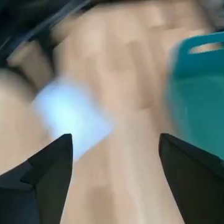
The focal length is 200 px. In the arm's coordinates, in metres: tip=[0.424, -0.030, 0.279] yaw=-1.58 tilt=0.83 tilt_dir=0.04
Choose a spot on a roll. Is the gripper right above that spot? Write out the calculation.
Roll: at (71, 118)
Spot straight below the gripper: (111, 192)
Error right in the image ~ -0.079 m
Error up in the image ~ 0.140 m
Image right, in the arm's axes = (cos(yaw), sin(yaw)) = (cos(-1.58), sin(-1.58)) = (-0.009, -1.000)
Image up, in the arm's axes = (-sin(yaw), cos(yaw)) = (1.000, -0.009)
Move = error right * image right + error up * image up = -0.079 * (-0.009, -1.000) + 0.140 * (1.000, -0.009) = (0.141, 0.078) m
Target = tip + move = (0.424, -0.030) + (0.141, 0.078) = (0.565, 0.048) m
Distance to move = sqrt(0.141**2 + 0.078**2) = 0.161 m
Lined up (within 0.02 m)? 0.161 >= 0.02, so no
